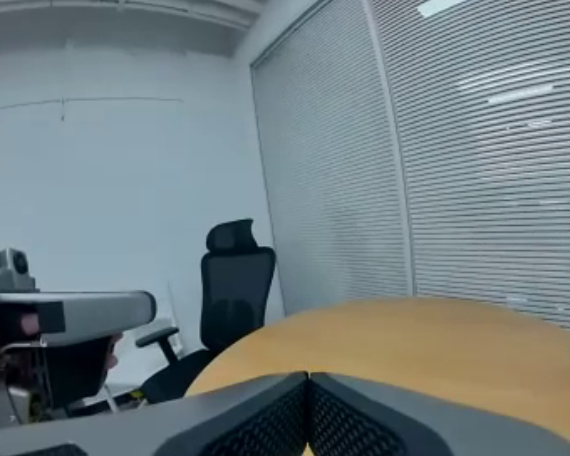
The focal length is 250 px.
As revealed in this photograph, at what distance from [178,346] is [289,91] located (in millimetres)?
1636

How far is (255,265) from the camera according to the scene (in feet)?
3.919

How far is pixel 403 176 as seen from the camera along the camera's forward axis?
922 mm

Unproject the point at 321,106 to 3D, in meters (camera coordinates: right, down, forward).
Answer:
(0.173, -0.623, 1.222)

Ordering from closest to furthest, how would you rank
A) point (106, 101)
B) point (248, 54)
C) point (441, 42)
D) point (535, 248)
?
point (535, 248) → point (441, 42) → point (106, 101) → point (248, 54)

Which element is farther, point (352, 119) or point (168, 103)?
point (168, 103)

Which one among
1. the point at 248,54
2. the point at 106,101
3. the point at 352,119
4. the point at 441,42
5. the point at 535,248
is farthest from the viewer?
the point at 248,54

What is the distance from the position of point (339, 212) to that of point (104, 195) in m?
1.337

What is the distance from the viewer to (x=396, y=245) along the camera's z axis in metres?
0.997

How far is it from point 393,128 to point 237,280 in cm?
98.1

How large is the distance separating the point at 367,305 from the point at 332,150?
29.80 inches

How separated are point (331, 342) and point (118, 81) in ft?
6.135

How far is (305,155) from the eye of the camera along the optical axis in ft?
4.490

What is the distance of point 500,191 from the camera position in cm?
63.5

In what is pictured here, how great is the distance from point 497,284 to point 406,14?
3.524 ft

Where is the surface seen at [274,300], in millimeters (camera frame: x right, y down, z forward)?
(-84, 525, 1783)

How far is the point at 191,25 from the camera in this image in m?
1.587

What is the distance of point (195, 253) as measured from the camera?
1584 millimetres

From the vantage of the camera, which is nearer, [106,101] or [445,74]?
[445,74]

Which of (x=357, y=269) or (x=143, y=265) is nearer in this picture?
(x=357, y=269)

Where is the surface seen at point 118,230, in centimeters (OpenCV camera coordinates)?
(-98.3, 0.5, 138.2)

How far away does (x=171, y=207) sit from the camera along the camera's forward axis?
60.34 inches

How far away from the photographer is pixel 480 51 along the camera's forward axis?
0.595 m
